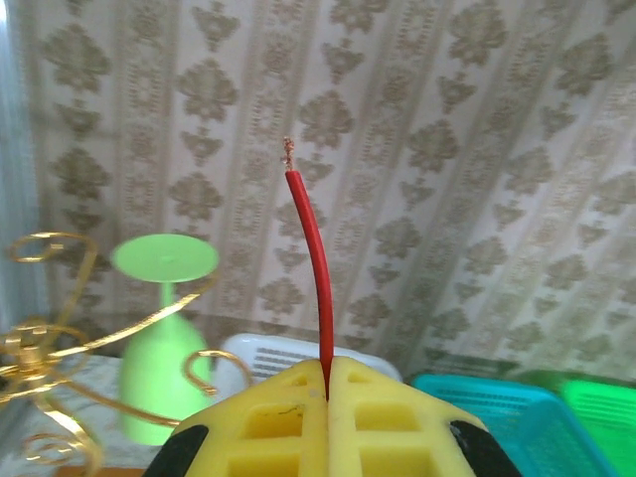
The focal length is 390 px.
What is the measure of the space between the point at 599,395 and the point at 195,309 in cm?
71.3

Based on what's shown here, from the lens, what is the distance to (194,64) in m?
0.429

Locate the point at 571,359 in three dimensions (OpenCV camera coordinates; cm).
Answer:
(45.3, 21.7, 69.2)

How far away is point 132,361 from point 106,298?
12.08 inches

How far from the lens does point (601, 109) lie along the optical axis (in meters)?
0.479

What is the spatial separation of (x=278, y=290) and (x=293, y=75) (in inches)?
11.97

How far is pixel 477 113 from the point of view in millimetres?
474

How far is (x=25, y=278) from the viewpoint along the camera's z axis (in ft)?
1.727

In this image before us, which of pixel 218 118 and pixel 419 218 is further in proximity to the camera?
pixel 419 218

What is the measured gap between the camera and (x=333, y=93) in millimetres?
454

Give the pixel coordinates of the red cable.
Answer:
(318, 269)

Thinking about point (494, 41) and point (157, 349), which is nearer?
point (157, 349)

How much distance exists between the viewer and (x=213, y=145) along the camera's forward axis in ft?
1.560

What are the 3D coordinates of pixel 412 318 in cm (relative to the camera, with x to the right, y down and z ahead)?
(14.8, 12.8, 62.6)

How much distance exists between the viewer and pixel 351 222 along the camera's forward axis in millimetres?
537

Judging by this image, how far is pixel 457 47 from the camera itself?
1.430ft

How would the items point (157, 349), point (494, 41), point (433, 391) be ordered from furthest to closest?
point (433, 391) → point (494, 41) → point (157, 349)

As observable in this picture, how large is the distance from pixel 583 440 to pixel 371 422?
0.669 meters
